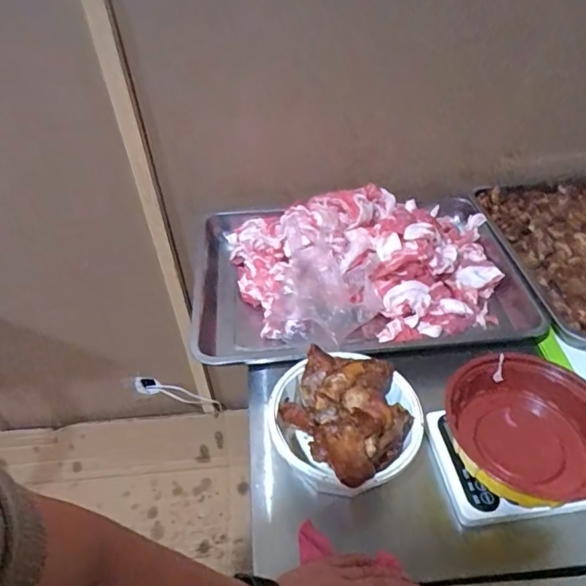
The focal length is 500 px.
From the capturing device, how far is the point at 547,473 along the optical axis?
0.53 meters

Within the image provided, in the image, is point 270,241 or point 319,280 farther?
point 270,241

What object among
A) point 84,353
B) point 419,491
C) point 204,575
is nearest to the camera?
point 204,575

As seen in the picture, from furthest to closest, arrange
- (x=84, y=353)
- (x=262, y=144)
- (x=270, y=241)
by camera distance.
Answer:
1. (x=84, y=353)
2. (x=270, y=241)
3. (x=262, y=144)

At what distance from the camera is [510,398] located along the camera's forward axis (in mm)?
572

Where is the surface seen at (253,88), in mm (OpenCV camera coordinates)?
(-43, -221, 536)

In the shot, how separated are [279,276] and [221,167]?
0.19 m

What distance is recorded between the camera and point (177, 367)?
53.19 inches

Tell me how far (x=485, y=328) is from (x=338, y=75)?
0.41 meters

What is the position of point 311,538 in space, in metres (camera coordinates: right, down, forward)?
(0.020, 0.255, 0.518)

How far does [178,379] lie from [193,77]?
1022 mm

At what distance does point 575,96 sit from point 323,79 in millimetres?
499

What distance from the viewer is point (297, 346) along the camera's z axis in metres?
0.71

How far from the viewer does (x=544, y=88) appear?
801 millimetres

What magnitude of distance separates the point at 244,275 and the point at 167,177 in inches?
7.47

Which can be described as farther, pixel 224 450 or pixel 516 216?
pixel 224 450

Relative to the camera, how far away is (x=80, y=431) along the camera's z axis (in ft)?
4.63

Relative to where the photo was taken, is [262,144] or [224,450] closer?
[262,144]

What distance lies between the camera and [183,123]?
0.60 meters

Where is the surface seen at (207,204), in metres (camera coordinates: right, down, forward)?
(-0.147, -0.152, 0.856)

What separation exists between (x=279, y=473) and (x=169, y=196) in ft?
1.57

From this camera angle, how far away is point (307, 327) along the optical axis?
2.300 feet

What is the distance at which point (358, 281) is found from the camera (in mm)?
708
